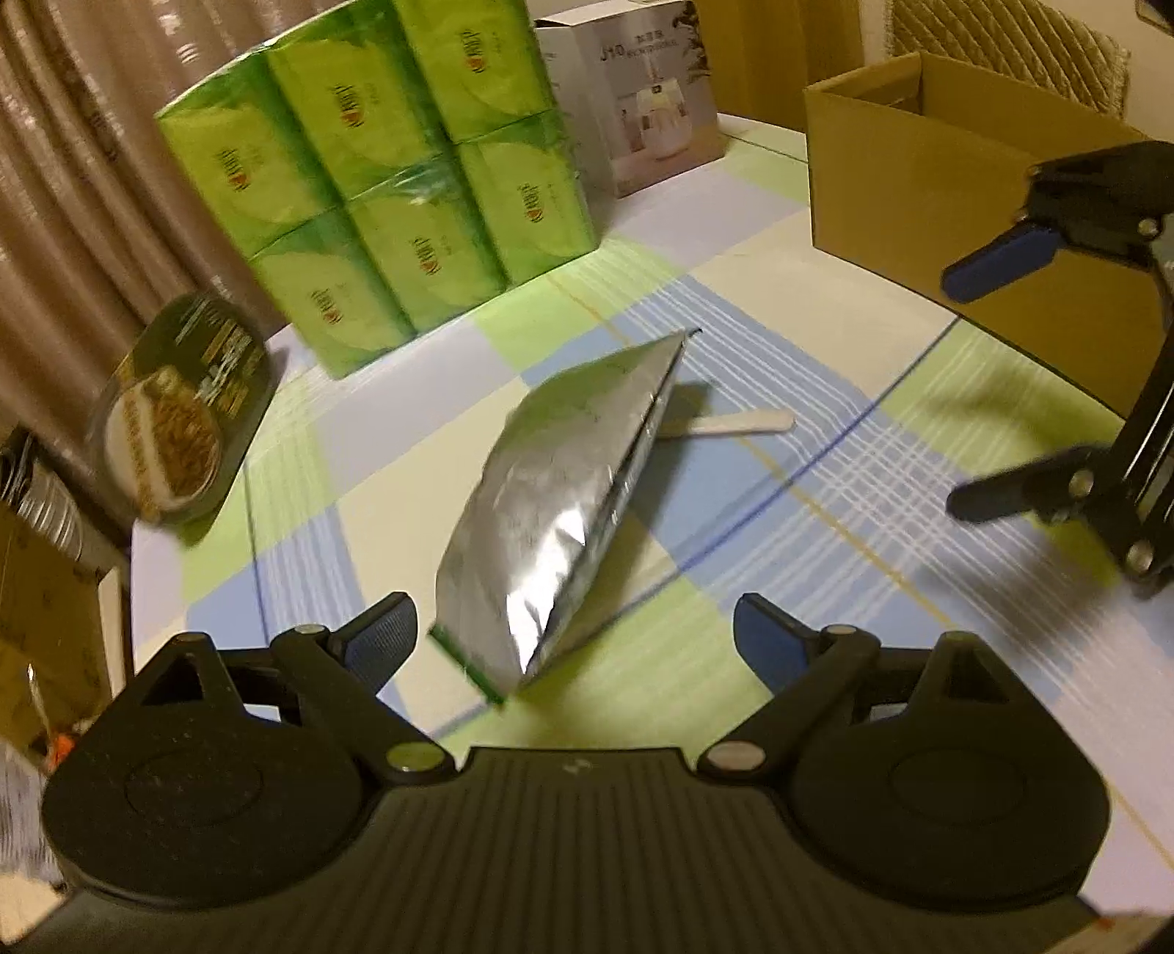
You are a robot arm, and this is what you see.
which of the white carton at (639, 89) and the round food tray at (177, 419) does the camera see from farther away white carton
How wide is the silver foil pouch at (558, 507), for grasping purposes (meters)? 0.064
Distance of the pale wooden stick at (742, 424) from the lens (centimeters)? 28.1
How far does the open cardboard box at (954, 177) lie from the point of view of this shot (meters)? 0.223
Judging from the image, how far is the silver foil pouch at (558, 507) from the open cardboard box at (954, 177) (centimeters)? 28.6
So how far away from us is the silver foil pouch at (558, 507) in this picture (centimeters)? 22.1
